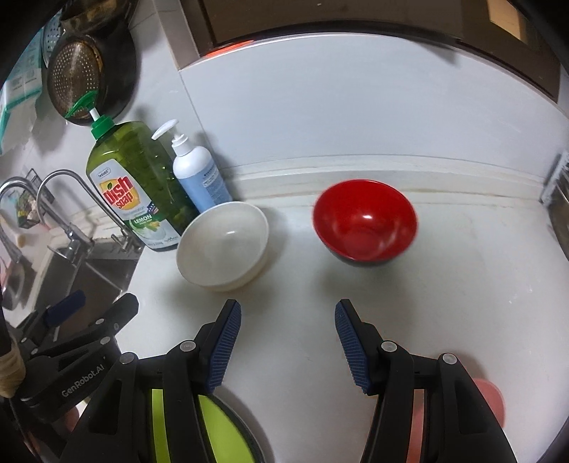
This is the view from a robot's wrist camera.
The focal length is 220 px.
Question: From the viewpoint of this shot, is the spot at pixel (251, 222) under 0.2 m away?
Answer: No

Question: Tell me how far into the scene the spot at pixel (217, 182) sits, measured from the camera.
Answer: Looks like 0.293 m.

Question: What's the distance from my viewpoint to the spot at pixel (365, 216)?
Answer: Its depth is about 0.274 m.

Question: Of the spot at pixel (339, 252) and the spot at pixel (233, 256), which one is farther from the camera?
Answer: The spot at pixel (233, 256) is further away.

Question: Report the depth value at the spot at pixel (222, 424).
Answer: Close to 0.156 m.

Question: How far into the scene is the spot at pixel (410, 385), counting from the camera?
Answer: Somewhere near 0.052 m.

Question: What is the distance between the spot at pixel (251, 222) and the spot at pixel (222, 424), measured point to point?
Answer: About 0.246 m, straight-line.

